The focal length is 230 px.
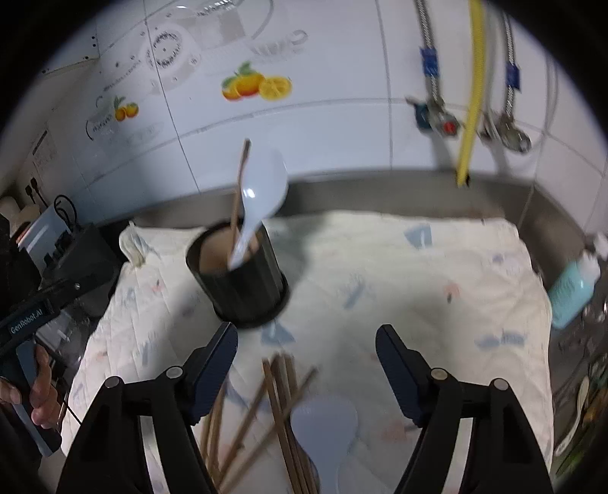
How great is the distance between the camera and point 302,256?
0.38 m

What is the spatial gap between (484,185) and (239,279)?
0.40 meters

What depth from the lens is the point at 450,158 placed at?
0.963 ft

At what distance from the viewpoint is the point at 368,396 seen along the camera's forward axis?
21.2 cm

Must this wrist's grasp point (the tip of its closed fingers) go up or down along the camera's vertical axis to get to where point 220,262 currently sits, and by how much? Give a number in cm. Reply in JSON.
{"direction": "up", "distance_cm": 3.8}

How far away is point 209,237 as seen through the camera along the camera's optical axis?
0.29 meters

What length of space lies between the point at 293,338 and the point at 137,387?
0.748ft

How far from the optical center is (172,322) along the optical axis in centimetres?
32.0

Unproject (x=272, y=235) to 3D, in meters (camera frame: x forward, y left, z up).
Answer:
(0.391, 0.056, 0.046)

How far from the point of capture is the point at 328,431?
19.2 centimetres

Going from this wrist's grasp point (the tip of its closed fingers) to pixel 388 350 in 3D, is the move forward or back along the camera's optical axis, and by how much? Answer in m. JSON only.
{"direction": "back", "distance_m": 0.035}

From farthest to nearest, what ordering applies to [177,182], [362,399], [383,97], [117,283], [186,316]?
[117,283]
[177,182]
[186,316]
[383,97]
[362,399]

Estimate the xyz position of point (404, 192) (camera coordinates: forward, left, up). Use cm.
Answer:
(32.6, -15.3, 10.9)

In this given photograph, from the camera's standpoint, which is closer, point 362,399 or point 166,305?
point 362,399

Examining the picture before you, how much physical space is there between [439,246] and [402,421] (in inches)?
10.28

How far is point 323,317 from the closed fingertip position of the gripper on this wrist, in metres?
0.17

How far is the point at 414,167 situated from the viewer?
316 millimetres

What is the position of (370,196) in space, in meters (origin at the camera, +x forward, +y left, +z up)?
(0.337, -0.100, 0.101)

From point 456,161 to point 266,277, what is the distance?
0.34 metres

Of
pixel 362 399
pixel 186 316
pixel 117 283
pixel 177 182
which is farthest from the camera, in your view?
pixel 117 283

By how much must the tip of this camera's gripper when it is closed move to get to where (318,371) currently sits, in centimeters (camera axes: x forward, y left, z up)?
(11.5, -1.4, -8.6)

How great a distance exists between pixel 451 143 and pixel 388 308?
0.27 metres

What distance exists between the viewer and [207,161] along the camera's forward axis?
33.7 centimetres

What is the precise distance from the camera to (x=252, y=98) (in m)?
0.26

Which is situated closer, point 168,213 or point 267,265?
point 267,265

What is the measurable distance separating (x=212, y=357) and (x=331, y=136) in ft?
1.04

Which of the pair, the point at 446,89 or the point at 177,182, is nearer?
the point at 446,89
